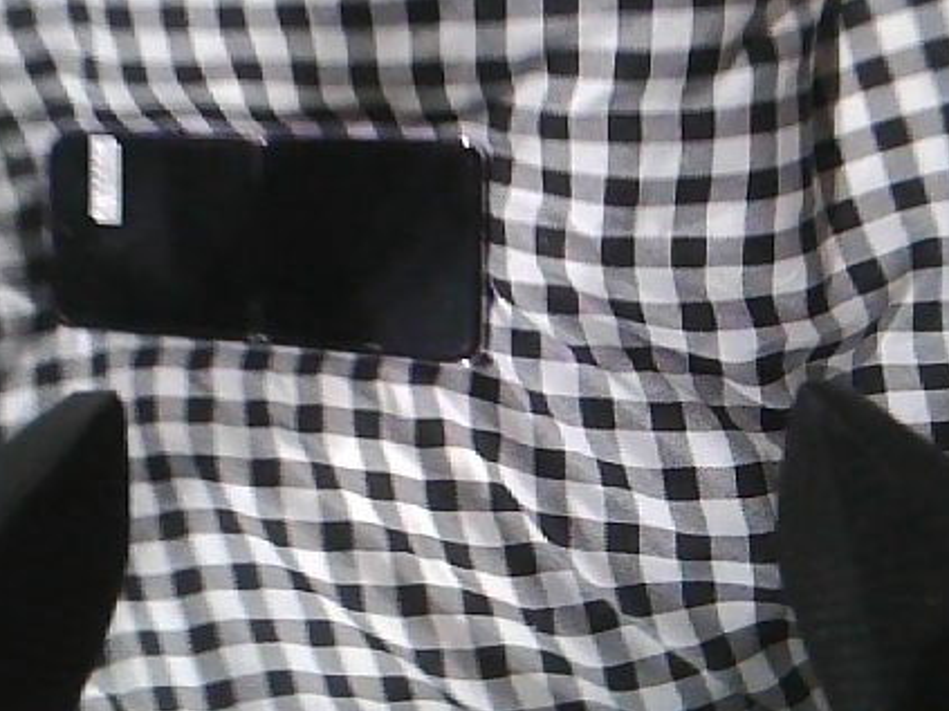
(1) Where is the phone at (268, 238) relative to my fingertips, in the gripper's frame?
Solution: left 6.5 cm, down 8.1 cm, forward 25.5 cm
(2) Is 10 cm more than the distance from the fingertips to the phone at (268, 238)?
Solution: no
